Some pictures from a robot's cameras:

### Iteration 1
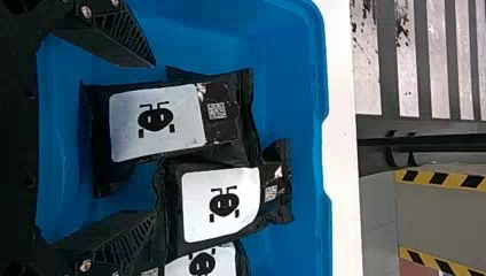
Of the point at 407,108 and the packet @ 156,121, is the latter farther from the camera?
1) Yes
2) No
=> 2) No

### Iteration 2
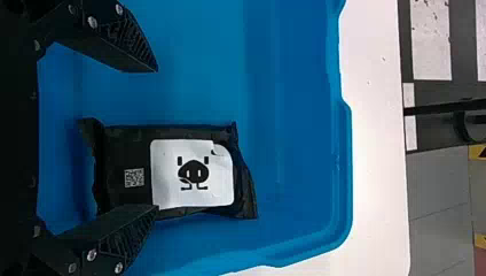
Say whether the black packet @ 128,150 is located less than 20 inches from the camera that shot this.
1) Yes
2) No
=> 1) Yes

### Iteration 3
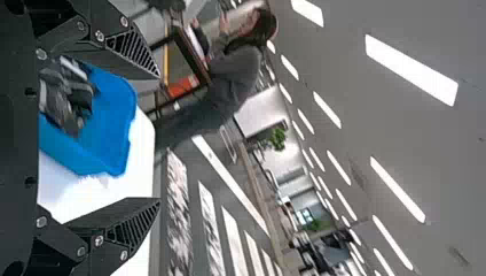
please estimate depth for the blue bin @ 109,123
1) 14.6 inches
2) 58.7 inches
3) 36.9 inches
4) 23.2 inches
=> 4) 23.2 inches
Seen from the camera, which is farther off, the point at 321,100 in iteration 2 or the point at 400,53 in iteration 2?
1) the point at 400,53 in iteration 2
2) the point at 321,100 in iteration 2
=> 1) the point at 400,53 in iteration 2
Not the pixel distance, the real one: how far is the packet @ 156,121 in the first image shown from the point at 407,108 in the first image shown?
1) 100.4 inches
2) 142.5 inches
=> 1) 100.4 inches
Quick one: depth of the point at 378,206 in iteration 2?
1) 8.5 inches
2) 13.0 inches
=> 2) 13.0 inches
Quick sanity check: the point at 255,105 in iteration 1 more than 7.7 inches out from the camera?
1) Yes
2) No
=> 1) Yes
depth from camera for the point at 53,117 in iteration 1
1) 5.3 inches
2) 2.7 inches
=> 1) 5.3 inches
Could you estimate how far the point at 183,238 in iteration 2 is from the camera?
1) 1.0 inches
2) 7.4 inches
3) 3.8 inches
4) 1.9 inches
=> 2) 7.4 inches
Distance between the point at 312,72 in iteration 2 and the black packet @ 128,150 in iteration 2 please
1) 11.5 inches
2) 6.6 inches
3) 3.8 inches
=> 2) 6.6 inches
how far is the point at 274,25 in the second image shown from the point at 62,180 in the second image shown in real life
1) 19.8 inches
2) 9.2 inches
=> 2) 9.2 inches
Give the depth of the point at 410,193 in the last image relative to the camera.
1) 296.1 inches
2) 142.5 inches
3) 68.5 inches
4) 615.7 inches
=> 2) 142.5 inches
